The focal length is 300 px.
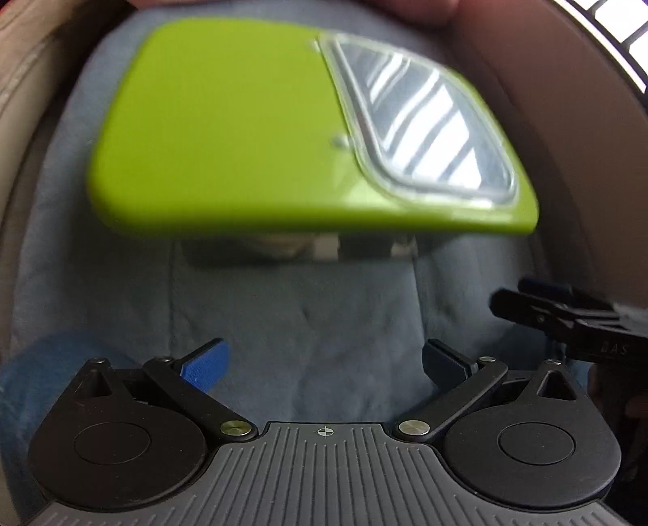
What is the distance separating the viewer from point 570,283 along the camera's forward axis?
410 millimetres

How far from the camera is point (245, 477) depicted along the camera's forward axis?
0.155 feet

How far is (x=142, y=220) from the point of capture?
0.489 ft

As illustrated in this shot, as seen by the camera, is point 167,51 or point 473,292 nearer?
point 167,51

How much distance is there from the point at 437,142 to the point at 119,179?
24.8 centimetres

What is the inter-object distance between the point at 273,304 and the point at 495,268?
308mm

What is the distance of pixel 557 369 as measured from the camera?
0.242 ft

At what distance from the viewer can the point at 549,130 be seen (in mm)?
470

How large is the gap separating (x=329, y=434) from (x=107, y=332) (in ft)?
0.85

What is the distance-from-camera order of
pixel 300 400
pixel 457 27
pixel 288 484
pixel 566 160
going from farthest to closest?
pixel 457 27 → pixel 566 160 → pixel 300 400 → pixel 288 484

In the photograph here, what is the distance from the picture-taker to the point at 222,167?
6.56 inches

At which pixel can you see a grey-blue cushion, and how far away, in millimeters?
(316, 323), 301 millimeters

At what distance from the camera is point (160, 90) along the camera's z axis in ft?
0.58

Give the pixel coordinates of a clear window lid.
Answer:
[425,125]

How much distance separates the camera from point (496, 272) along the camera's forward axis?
14.91 inches

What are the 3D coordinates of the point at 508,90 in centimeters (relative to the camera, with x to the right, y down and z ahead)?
(46.6, -44.3, 56.2)

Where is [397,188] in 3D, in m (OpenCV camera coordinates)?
(0.051, -0.054, 0.201)

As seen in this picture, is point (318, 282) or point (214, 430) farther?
point (318, 282)

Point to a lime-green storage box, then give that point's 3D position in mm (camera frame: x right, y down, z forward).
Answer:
[227,134], at (-62, -86, 176)

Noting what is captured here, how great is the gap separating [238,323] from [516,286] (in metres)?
0.39
